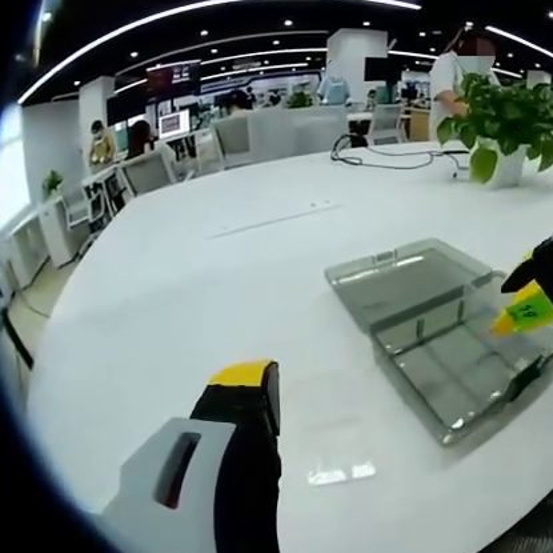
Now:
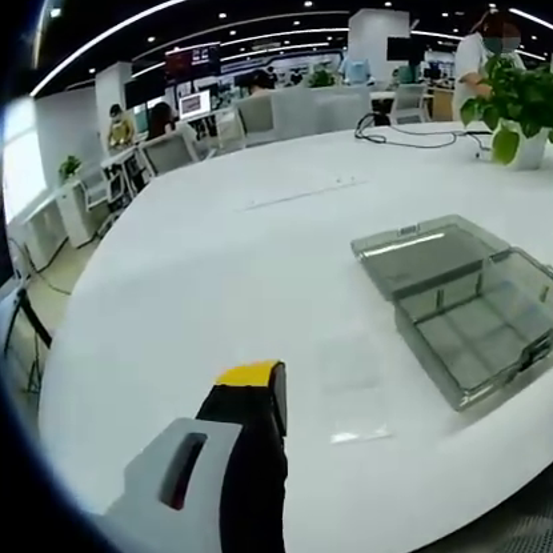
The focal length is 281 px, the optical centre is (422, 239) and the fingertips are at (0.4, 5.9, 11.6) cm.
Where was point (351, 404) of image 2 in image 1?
[332, 442]
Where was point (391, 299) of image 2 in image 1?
[368, 331]
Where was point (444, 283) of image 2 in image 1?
[424, 311]
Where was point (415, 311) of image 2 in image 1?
[393, 343]
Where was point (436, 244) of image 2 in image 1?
[414, 270]
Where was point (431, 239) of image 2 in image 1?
[409, 263]
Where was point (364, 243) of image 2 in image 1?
[339, 270]
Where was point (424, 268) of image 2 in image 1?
[402, 297]
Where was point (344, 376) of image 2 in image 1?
[322, 415]
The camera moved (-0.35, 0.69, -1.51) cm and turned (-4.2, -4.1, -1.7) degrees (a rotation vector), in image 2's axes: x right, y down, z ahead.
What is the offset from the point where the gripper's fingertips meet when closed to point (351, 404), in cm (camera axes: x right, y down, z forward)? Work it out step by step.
In image 1: (332, 442)
Lens distortion: too large to triangulate
Depth by eye: about 19.7 cm
Right of the camera: about -5.8 cm
Down from the camera: about 13.5 cm
Offset = (right, down, depth) - fingertips = (-5.8, 13.5, 19.7) - (0.4, 5.9, 11.6) = (-6.2, 7.6, 8.1) cm
Would the fingertips close on that exact spot? no
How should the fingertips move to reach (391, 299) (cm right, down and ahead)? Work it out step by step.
In image 1: (368, 331)
Lens distortion: small
With the camera's turn undone = (368, 331) rotated by (4.2, 4.1, 1.7) degrees = (387, 307)
Shift in y = 307 - 299 = 8 px, too small to triangulate
Depth by eye: about 24.7 cm
Right of the camera = (x - centre x) * depth / focal length = (391 - 422) * 24.7 / 281 = -2.7 cm
Down from the camera = (y - centre y) * depth / focal length = (299 - 239) * 24.7 / 281 = 5.3 cm
Offset = (right, down, depth) - fingertips = (-2.7, 5.3, 24.7) - (0.4, 5.9, 11.6) = (-3.1, -0.6, 13.1) cm
Would the fingertips close on that exact spot? no
